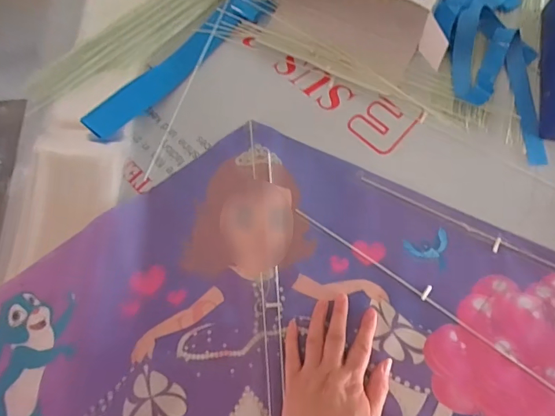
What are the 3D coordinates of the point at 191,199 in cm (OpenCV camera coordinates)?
(-10.7, -1.0, 54.0)

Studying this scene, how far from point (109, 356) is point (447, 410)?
1.184 ft

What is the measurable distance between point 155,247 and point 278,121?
220 mm

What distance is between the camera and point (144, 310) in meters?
0.501

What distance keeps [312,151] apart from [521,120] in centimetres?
26.5

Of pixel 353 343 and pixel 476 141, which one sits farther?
pixel 476 141

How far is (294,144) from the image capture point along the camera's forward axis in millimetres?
550

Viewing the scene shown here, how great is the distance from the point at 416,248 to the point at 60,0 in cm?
64.3

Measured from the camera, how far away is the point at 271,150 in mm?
548

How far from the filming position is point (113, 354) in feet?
1.582

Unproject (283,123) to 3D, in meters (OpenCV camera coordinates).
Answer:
(0.008, -0.110, 0.559)

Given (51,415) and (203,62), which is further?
(203,62)

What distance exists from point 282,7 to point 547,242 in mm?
466

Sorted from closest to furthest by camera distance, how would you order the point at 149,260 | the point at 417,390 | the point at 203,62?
the point at 417,390, the point at 149,260, the point at 203,62

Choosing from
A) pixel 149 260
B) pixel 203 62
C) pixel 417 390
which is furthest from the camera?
pixel 203 62

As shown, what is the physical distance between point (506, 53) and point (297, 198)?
1.102ft

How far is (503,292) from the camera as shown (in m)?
0.470

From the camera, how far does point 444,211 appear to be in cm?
50.6

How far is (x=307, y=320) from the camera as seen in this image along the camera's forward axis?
1.584 ft

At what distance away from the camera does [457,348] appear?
45.6 cm

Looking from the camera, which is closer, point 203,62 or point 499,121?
point 499,121

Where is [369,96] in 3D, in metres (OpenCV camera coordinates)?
(0.121, -0.146, 0.558)

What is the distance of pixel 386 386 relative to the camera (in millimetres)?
442
